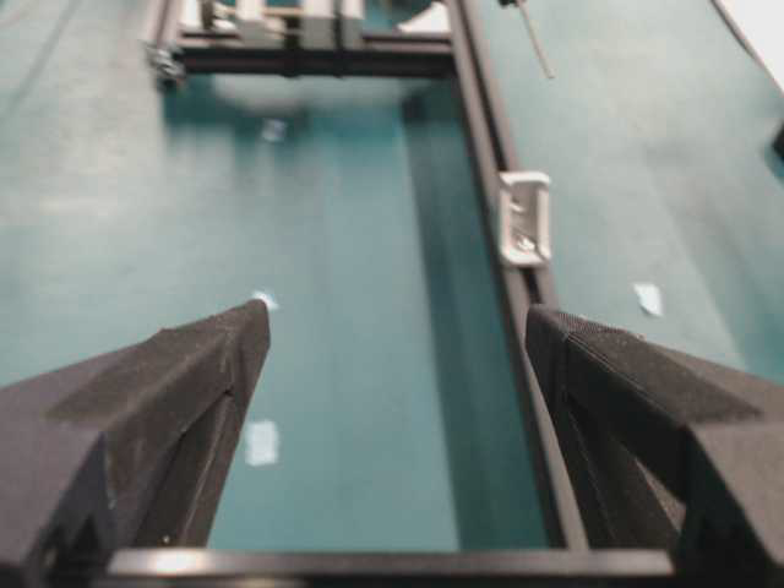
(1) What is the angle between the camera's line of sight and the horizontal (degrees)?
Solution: roughly 49 degrees
